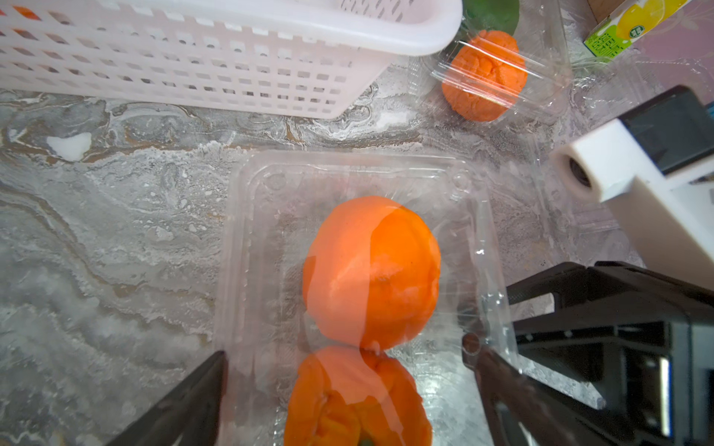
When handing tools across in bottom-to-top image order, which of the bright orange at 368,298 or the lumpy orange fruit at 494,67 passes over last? the lumpy orange fruit
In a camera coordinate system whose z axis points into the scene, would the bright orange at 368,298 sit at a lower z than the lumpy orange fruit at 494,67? yes
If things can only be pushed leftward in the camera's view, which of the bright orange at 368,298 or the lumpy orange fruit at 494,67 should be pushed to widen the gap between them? the bright orange
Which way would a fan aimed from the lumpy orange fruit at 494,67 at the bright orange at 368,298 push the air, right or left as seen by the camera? left
